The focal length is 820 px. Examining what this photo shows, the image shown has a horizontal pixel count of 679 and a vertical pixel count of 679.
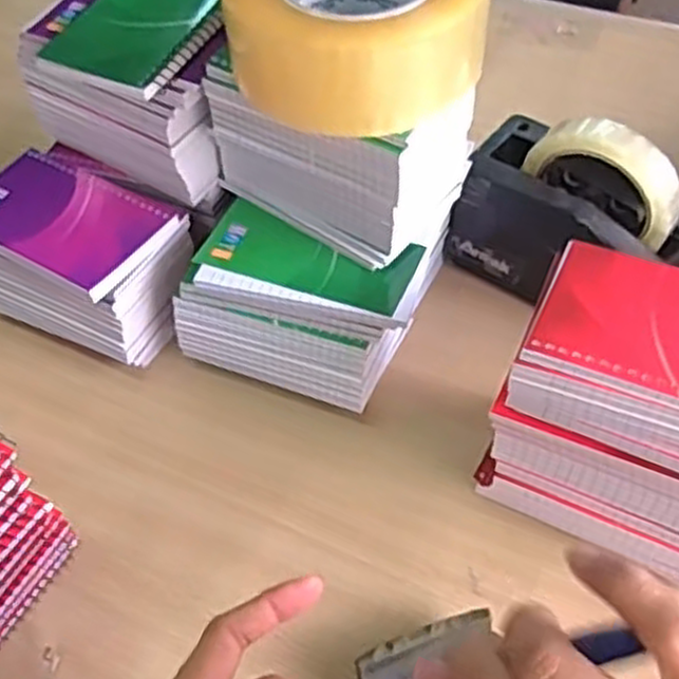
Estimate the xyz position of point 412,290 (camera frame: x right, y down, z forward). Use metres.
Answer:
(0.043, -0.029, 0.488)

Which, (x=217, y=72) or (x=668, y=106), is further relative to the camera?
(x=668, y=106)

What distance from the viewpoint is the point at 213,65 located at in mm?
464

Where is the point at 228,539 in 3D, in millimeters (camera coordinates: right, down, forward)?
(-67, 121, 494)

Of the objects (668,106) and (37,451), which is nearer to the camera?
(37,451)

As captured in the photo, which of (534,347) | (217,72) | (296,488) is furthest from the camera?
(296,488)

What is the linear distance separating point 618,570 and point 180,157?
0.380m

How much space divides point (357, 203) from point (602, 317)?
0.151 m

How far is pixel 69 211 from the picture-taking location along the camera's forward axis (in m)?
0.531

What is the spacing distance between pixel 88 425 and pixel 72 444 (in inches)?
0.69

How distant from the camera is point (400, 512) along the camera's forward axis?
49.7 cm

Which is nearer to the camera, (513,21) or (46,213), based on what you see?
(46,213)

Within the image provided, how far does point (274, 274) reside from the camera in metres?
0.494

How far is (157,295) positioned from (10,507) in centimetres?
18.3

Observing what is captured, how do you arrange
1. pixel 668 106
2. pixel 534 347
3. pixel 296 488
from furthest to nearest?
pixel 668 106 → pixel 296 488 → pixel 534 347

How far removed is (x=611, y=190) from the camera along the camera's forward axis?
0.524 metres

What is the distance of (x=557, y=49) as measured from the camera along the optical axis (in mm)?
809

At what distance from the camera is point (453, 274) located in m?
0.610

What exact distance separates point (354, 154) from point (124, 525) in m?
0.262

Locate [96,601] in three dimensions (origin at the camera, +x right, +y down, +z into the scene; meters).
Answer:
(-0.140, 0.151, 0.468)

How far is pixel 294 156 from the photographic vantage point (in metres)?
0.472

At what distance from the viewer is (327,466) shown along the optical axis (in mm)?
522

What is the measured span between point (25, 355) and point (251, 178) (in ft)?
0.665
